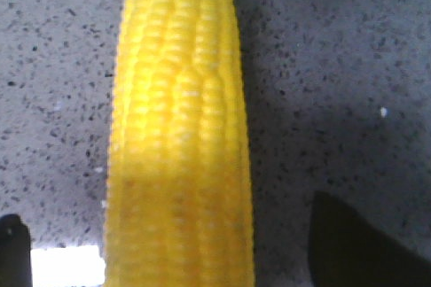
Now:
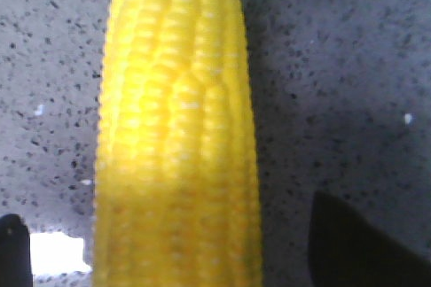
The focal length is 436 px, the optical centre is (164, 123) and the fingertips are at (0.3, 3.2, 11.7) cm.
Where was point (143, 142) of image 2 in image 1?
[150, 125]
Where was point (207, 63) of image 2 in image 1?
[206, 58]
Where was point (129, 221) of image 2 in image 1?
[138, 193]
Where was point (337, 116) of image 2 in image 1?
[321, 110]
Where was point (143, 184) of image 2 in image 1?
[151, 161]
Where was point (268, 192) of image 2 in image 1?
[260, 178]
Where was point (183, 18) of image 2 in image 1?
[185, 20]
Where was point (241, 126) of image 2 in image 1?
[235, 112]
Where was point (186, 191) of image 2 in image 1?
[187, 167]
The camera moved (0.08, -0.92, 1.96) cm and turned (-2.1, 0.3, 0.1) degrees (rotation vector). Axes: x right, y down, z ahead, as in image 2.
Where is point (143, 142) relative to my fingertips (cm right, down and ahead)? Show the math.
Same point in image 1: (150, 125)
Lens distortion: small
With the camera's turn undone = (150, 125) rotated by (2.1, -0.3, -0.1) degrees = (148, 109)
Disparity in y = 109 − 142 = -33 px
Pixels from centre = 109 − 123 = -14 px
Depth = (focal length × move down − pixels from centre × move ahead) ÷ disparity = (436 × (-0.92) − (-14) × 1.96) ÷ (-33) = (-401.12 − (-27.44)) ÷ (-33) = -373.68 ÷ (-33) = 11.3 cm
Right of the camera = (x − centre x) × depth ÷ focal length = (143 − 164) × 11.3 ÷ 436 = -0.5 cm
Down from the camera = (y − centre y) × depth ÷ focal length = (142 − 123) × 11.3 ÷ 436 = 0.5 cm
Offset = (right, down, depth) − fingertips = (-0.5, 0.5, 11.3) − (0.3, 3.2, 11.7) = (-0.8, -2.7, -0.4) cm
Between the fingers? no
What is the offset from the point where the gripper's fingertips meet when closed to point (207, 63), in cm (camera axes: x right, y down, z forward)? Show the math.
Same point in image 1: (206, 58)
Lens distortion: small
With the camera's turn undone = (206, 58) rotated by (2.1, -0.3, -0.1) degrees = (204, 42)
Disparity in y = 42 − 63 = -21 px
Pixels from centre = 42 − 123 = -81 px
Depth = (focal length × move down − pixels from centre × move ahead) ÷ disparity = (436 × (-0.92) − (-81) × 1.96) ÷ (-21) = (-401.12 − (-158.76)) ÷ (-21) = -242.36 ÷ (-21) = 11.5 cm
Right of the camera = (x − centre x) × depth ÷ focal length = (207 − 164) × 11.5 ÷ 436 = 1.1 cm
Down from the camera = (y − centre y) × depth ÷ focal length = (63 − 123) × 11.5 ÷ 436 = -1.6 cm
Offset = (right, down, depth) − fingertips = (1.1, -1.6, 11.5) − (0.3, 3.2, 11.7) = (0.8, -4.8, -0.2) cm
Between the fingers? no
